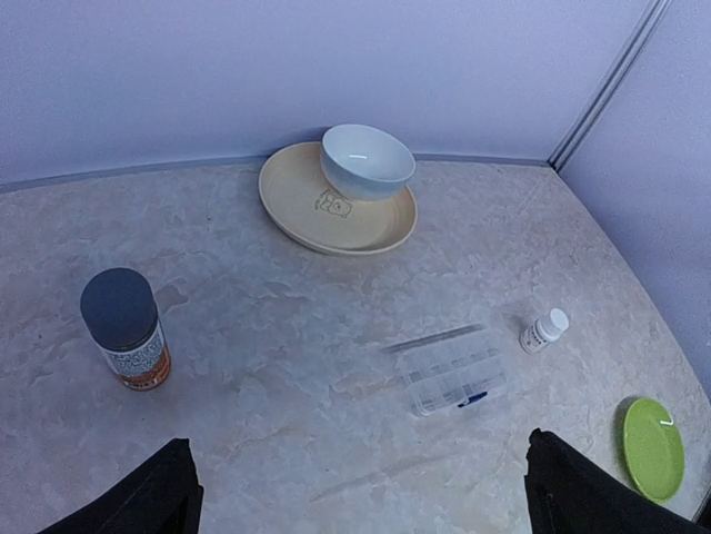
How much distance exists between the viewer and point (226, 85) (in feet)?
1.41

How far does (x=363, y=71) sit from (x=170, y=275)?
1.176 ft

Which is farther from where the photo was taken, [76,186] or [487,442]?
[76,186]

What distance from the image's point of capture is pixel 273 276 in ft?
1.32

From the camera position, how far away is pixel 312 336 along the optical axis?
372 millimetres

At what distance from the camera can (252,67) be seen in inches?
16.68

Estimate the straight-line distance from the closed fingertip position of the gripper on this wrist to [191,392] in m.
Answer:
0.26

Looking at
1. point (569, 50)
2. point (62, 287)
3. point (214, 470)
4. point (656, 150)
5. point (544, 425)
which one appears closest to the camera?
point (214, 470)

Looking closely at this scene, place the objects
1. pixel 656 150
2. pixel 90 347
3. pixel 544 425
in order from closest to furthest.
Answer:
pixel 90 347 < pixel 544 425 < pixel 656 150

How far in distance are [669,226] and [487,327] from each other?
1.746 feet

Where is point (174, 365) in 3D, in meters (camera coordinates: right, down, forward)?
(-0.159, 0.085, 0.312)

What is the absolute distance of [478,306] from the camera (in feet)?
1.50

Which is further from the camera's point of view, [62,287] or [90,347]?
[62,287]

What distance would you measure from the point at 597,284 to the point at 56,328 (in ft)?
2.42

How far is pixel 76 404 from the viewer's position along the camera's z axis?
25.9 cm

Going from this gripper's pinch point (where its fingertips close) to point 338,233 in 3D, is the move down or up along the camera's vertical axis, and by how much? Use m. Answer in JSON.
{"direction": "up", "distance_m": 0.091}

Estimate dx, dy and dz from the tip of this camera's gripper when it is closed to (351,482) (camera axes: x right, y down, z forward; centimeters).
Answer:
(-0.6, 12.8, 20.1)

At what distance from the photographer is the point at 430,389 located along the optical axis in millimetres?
364

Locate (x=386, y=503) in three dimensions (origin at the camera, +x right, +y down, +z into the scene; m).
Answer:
(0.024, 0.198, 0.290)

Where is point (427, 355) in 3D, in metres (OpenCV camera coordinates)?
(0.070, 0.088, 0.384)

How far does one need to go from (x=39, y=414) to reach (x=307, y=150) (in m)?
0.44

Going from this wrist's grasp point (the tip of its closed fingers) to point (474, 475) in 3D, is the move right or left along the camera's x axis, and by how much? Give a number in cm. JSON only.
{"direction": "right", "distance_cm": 11.0}

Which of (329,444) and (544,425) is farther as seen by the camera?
(544,425)

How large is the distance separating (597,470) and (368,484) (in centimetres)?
27.1

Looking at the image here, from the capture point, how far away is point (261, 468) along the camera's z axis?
28.2 cm

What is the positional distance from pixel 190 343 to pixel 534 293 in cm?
43.5

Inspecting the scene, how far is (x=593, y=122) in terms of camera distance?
28.78 inches
